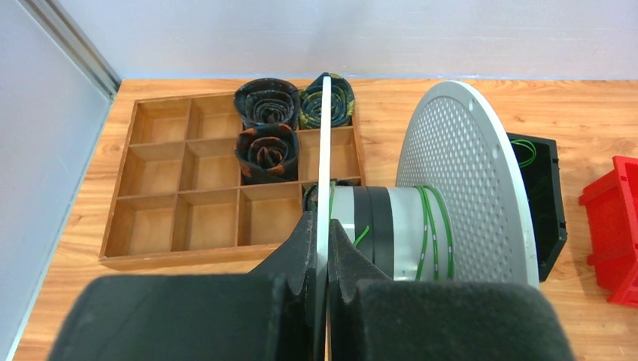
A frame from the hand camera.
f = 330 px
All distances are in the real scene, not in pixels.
what is distance between the spot at pixel (154, 256) and the spot at pixel (533, 95)
Answer: I get 64.8 centimeters.
From the camera, how far is the spot at pixel (533, 95)?
Answer: Roughly 56.4 centimeters.
I'm checking: the spot at pixel (154, 256) further than 62 centimeters from the camera? (Y/N)
Answer: N
Distance of the spot at pixel (24, 339) from the lens?
Answer: That's 40.5 centimeters.
